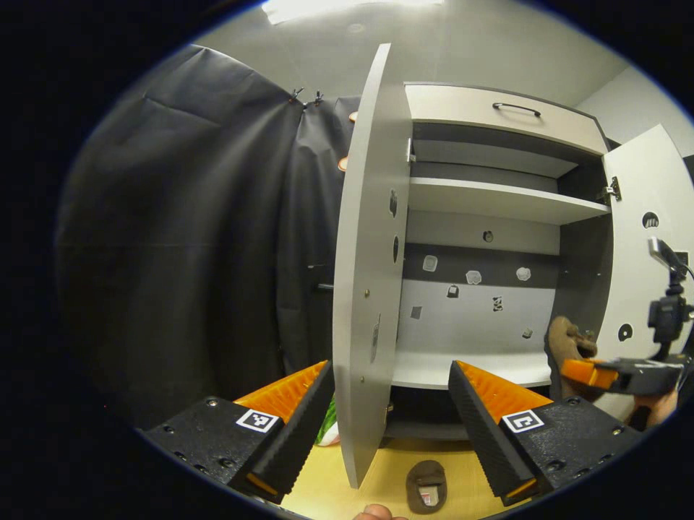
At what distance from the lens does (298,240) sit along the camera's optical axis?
897mm

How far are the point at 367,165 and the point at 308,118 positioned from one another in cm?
102.5

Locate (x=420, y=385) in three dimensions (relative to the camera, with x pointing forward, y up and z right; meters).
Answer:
(0.413, -0.309, 0.145)

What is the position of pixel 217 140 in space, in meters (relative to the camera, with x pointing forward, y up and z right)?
(0.537, 0.403, -0.417)

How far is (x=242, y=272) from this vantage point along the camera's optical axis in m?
0.71

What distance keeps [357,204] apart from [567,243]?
0.65m

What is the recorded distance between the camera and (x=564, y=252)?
1.448ft

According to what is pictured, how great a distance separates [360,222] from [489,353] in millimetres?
670

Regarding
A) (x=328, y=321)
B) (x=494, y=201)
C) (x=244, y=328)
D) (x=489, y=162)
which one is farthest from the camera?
(x=328, y=321)

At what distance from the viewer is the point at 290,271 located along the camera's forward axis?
881mm

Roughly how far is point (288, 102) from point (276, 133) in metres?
0.22

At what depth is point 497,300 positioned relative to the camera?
0.55 m

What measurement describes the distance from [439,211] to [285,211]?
0.58 m

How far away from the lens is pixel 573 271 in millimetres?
389

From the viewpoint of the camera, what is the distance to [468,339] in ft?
1.90

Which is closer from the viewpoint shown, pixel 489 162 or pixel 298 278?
pixel 489 162

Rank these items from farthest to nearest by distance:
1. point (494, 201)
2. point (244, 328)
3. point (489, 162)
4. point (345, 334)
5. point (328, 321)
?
point (328, 321) > point (244, 328) > point (489, 162) > point (494, 201) > point (345, 334)

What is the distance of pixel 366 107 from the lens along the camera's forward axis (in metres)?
0.17

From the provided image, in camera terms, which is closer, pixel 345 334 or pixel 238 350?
pixel 345 334

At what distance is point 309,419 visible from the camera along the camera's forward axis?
88 millimetres

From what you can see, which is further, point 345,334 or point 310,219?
point 310,219

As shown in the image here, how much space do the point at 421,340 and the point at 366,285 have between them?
53.1 cm

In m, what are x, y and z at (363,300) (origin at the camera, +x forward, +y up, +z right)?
(0.195, -0.040, 0.013)
